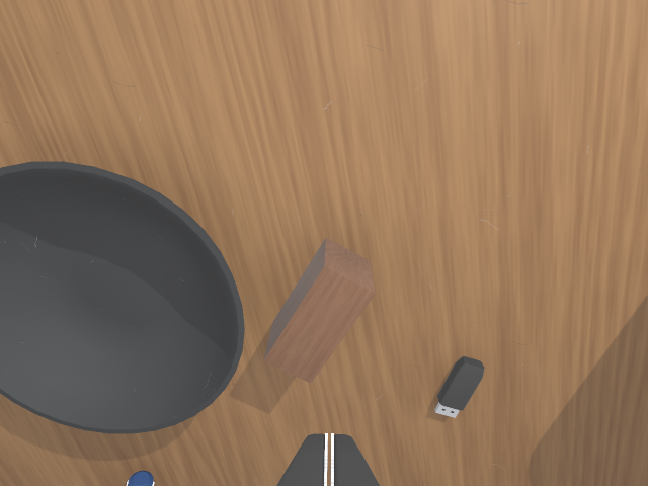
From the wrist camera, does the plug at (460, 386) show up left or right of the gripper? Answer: The side of the gripper that the plug at (460, 386) is on is the right.
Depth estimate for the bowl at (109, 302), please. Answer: Along the camera's viewing axis, the bowl at (109, 302) is 25.1 cm out.
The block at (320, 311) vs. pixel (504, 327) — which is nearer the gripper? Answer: Considering the block at (320, 311) and pixel (504, 327), the one nearest the gripper tips turns out to be the block at (320, 311).
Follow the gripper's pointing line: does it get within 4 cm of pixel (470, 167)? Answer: No.
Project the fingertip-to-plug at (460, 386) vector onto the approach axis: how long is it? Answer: The remaining forward travel before the fingers are even with the plug at (460, 386) is 10.9 cm.
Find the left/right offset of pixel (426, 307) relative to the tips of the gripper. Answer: The lateral shift required before the jaws line up with pixel (426, 307) is 5.8 cm right.
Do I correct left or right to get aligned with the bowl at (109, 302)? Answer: With respect to the fingers, the bowl at (109, 302) is located on the left.
